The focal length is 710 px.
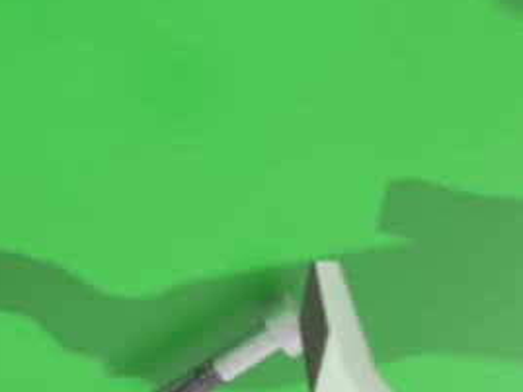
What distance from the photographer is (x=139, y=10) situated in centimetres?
10.6

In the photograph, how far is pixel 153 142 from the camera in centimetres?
12.8

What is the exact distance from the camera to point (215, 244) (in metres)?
0.16

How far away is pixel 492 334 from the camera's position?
0.27 meters

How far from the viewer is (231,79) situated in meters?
0.12

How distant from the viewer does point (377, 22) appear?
0.13m

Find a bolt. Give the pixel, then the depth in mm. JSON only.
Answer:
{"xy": [227, 361], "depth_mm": 181}

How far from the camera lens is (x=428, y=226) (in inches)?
7.60
